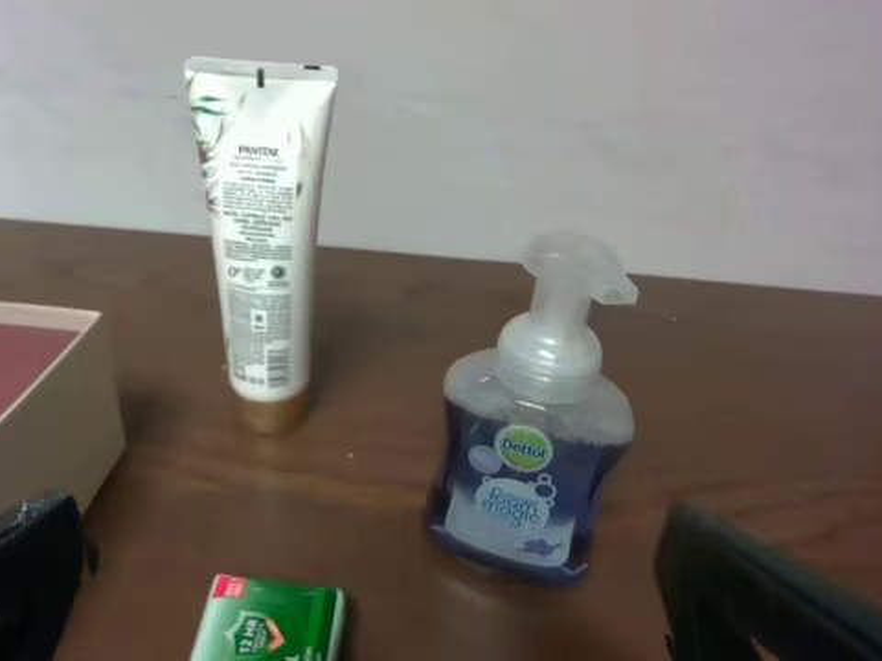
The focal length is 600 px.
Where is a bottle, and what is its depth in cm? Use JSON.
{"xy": [541, 415], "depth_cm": 24.3}
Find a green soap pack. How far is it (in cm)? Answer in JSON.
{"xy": [271, 621], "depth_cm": 23.6}
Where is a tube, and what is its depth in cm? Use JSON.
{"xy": [263, 101], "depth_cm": 28.9}
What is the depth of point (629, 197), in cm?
55.7
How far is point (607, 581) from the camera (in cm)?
29.3
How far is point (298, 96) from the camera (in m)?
0.287
